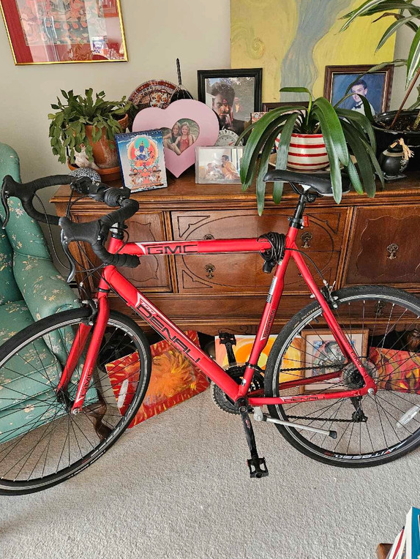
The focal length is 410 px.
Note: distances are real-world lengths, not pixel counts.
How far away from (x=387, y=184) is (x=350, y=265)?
1.08 feet

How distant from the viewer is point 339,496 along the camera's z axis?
4.77 feet

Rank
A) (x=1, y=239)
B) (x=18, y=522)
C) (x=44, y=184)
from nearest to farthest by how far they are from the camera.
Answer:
(x=44, y=184) → (x=18, y=522) → (x=1, y=239)

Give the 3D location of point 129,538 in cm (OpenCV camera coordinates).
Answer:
(-26, 85, 136)

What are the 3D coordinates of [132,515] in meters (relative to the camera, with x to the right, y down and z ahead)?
(-0.27, 0.81, 1.43)

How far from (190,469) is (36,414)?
1.96ft

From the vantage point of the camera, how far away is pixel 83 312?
130 cm

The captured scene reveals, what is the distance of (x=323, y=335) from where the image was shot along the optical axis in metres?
1.75

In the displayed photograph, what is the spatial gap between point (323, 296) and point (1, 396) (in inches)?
44.2

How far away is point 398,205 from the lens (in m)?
1.44

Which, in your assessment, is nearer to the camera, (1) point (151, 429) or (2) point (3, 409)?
(2) point (3, 409)

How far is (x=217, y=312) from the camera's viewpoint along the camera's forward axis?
172cm

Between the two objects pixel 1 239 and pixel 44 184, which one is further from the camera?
pixel 1 239

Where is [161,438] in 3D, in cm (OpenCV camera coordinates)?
(-20, 65, 169)

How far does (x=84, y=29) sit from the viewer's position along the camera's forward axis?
5.31 feet

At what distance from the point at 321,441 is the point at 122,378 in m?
0.84

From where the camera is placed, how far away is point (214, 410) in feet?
5.89

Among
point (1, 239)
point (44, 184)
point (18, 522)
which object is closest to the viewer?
point (44, 184)

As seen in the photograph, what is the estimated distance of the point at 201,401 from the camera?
1.85 m

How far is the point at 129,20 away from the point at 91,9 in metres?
0.15

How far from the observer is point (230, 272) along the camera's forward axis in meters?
1.62

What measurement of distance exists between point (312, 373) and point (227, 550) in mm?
779

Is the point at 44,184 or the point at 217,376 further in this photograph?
the point at 217,376
